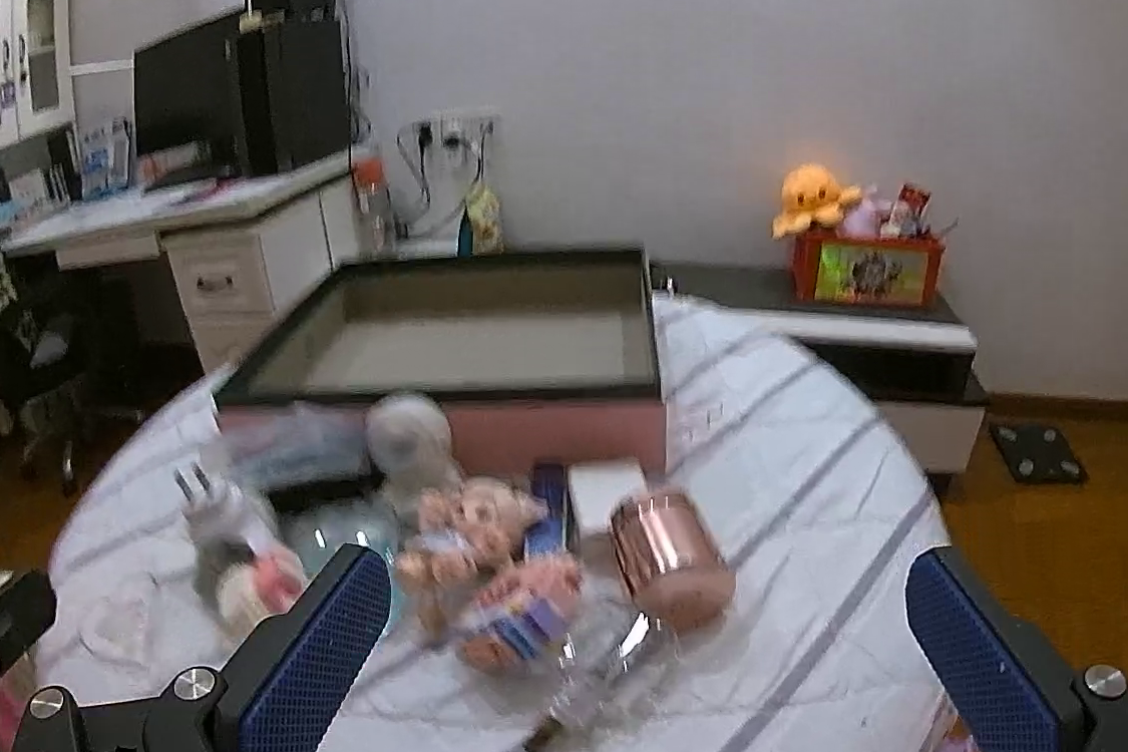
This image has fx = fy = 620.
Pick the nearer of the shallow pink-sided box at <535, 348> and the orange toy crate at <847, 272>.
The shallow pink-sided box
With the gripper opened to 3 inches, will the rose-gold canister at <675, 575> fit between the fingers? (Y/N)
Y
